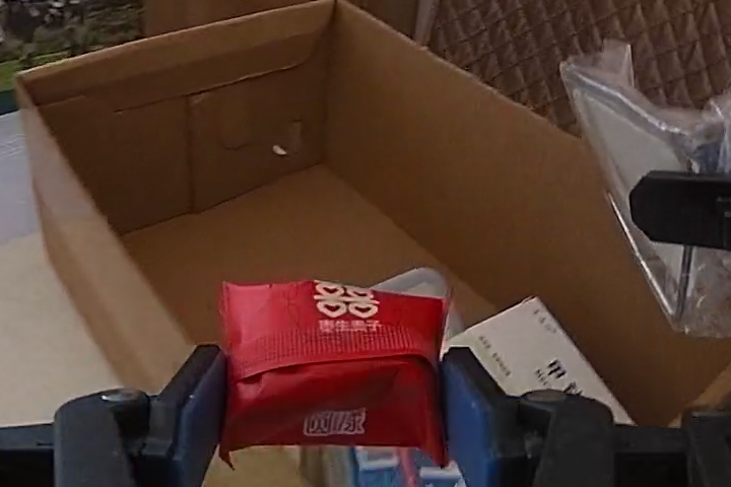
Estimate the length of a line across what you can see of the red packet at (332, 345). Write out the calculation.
Real size ≈ 3.4 cm
Edges: (331, 445), (333, 283)
Size in pixels = √((333 - 331)² + (445 - 283)²) = 162 px
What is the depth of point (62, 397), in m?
0.363
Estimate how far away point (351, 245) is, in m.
0.482
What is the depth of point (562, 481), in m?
0.079
